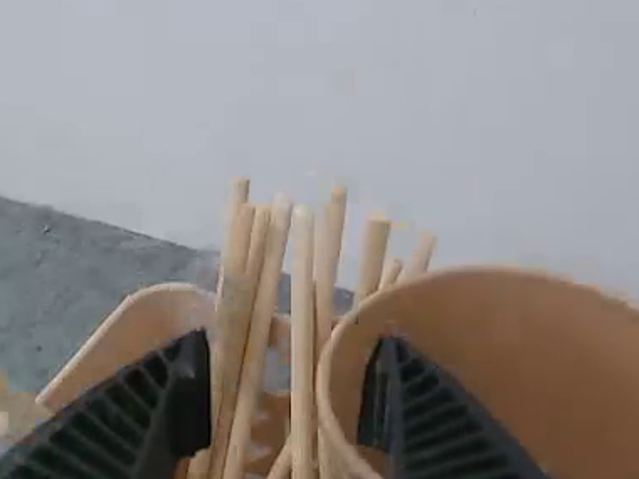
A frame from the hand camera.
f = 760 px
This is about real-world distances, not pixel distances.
range point (350, 46) to point (570, 172): 14cm
point (350, 46) vs point (113, 251) nearer: point (350, 46)
point (293, 31) distance to camera: 45cm
spatial distance point (404, 424) to point (565, 148): 34cm
point (91, 7) depth: 50cm
point-to-point distance point (91, 7)–point (113, 251): 18cm
